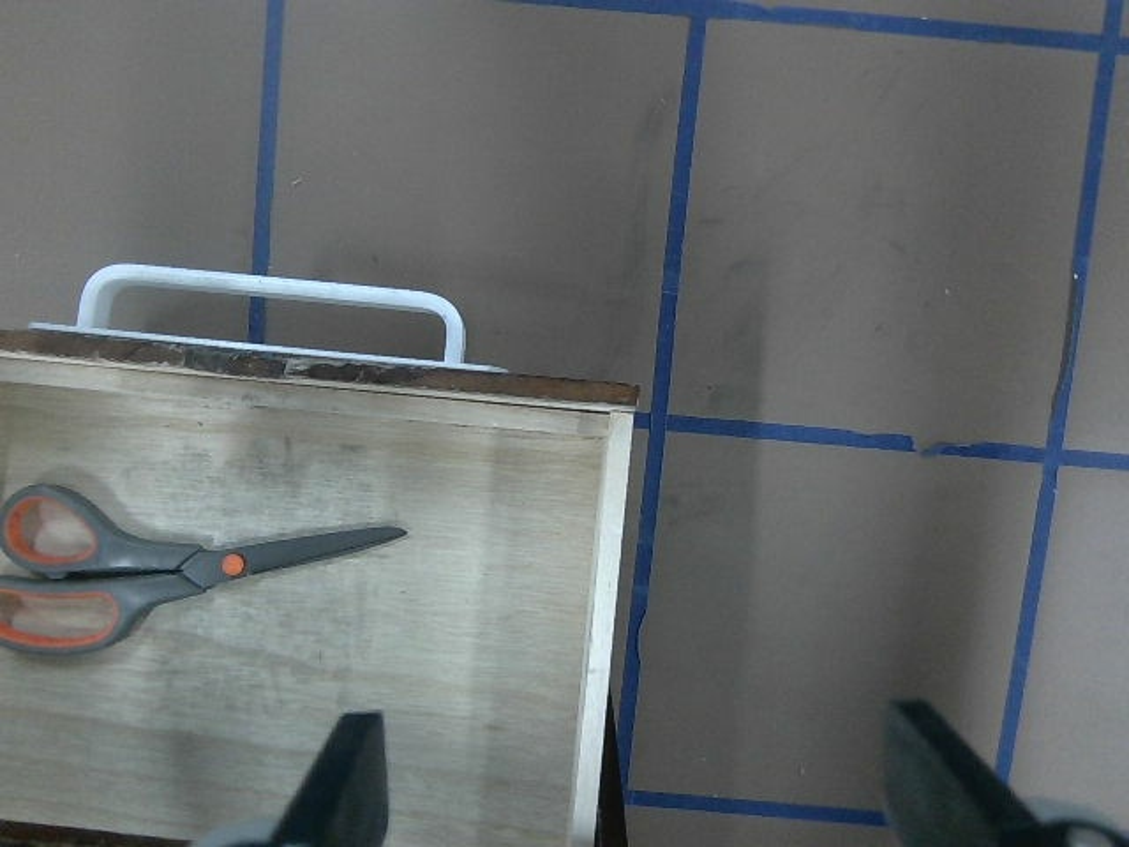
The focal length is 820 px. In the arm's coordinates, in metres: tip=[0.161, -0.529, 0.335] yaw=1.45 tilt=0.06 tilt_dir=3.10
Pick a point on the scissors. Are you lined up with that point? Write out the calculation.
Scissors: pixel (108, 574)
Where the gripper would land: (604, 549)
Error right in the image ≈ -0.228 m
Error up in the image ≈ -0.015 m
Image right, in the arm's axes = (cos(yaw), sin(yaw)) = (cos(1.45), sin(1.45)) = (0.121, 0.993)
Image up, in the arm's axes = (-sin(yaw), cos(yaw)) = (-0.993, 0.121)
Move = error right × image right + error up × image up = -0.228 × (0.121, 0.993) + (-0.015) × (-0.993, 0.121) = (-0.013, -0.228) m
Target = tip + move = (0.161, -0.529) + (-0.013, -0.228) = (0.148, -0.757) m
Distance to move = √((-0.013)² + (-0.228)²) = 0.228 m
Lined up (within 0.02 m)? 0.228 ≥ 0.02, so no
